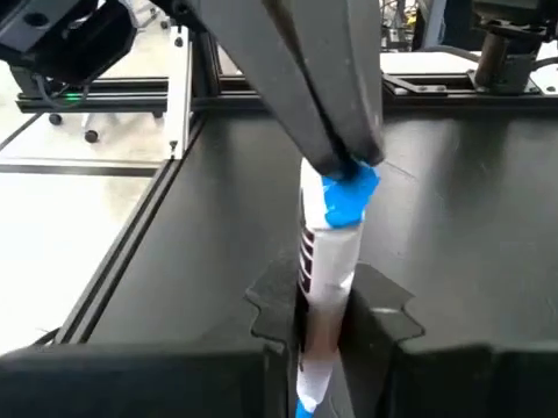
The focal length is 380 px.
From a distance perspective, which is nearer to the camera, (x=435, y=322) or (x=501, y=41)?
(x=435, y=322)

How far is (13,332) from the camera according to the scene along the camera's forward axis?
1174 millimetres

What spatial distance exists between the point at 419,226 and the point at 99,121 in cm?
225.9

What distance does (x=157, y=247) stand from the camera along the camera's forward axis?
12.45 inches

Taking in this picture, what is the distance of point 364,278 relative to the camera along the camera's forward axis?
84 millimetres

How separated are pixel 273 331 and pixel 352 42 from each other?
4.8 centimetres

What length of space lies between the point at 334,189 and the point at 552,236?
30.3cm

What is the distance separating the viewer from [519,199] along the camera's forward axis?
1.073ft

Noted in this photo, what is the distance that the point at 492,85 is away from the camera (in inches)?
17.00

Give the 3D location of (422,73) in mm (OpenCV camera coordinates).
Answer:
(185, -175, 486)

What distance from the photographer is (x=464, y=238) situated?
0.299 metres

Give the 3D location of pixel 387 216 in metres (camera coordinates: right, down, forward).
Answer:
(0.092, 0.006, 0.323)

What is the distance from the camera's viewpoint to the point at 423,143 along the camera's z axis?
400 mm

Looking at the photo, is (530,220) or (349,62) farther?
(530,220)

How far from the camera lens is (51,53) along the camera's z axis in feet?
0.420

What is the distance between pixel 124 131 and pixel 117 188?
0.514m

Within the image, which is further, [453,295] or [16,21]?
[453,295]

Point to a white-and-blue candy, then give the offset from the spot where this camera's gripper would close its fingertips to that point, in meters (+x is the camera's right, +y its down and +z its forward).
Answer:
(326,250), offset (0.000, -0.010, -0.035)
